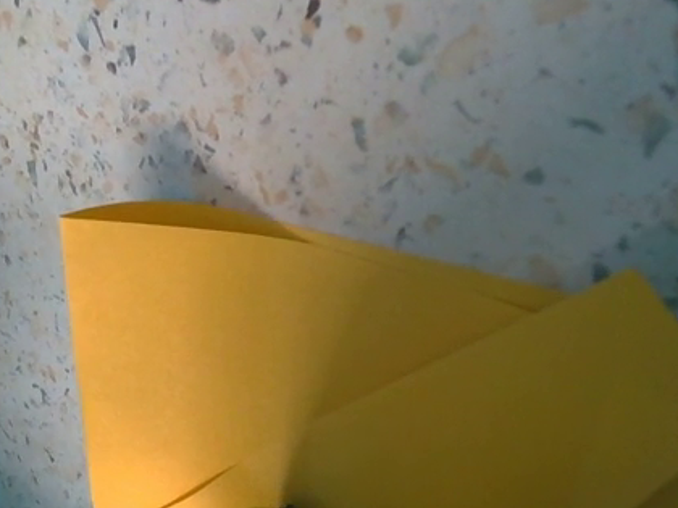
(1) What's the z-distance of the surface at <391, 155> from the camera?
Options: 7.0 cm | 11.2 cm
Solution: 7.0 cm
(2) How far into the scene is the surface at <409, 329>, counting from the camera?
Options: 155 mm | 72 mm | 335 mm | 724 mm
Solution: 72 mm
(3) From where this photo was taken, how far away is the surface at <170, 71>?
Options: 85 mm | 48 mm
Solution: 85 mm
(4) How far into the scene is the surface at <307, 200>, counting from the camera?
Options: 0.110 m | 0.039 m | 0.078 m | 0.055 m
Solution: 0.078 m
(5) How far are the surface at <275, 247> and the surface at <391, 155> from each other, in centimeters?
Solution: 1.8 cm.
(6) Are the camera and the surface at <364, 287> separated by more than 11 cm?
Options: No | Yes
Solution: No
